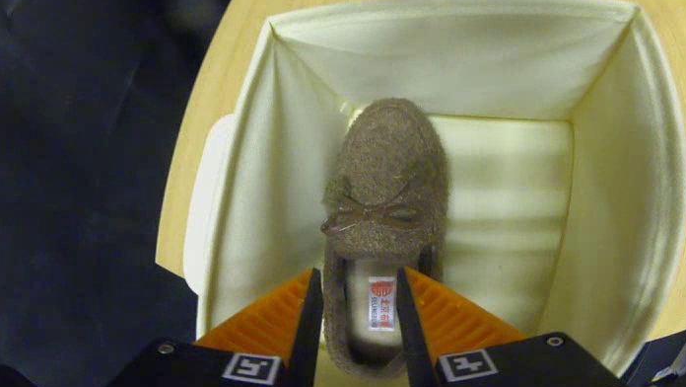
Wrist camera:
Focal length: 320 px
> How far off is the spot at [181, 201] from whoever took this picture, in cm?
43.3 cm.
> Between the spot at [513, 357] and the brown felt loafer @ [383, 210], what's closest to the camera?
The spot at [513, 357].
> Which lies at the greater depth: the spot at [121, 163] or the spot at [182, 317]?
The spot at [182, 317].
